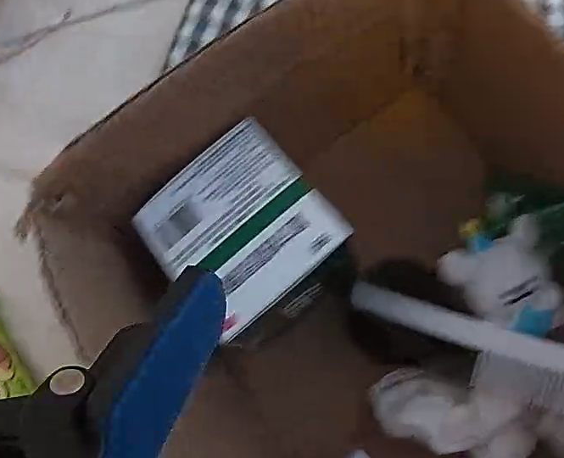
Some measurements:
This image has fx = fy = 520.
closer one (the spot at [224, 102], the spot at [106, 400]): the spot at [106, 400]
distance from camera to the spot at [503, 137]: 26.3 cm
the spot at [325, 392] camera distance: 29.1 cm
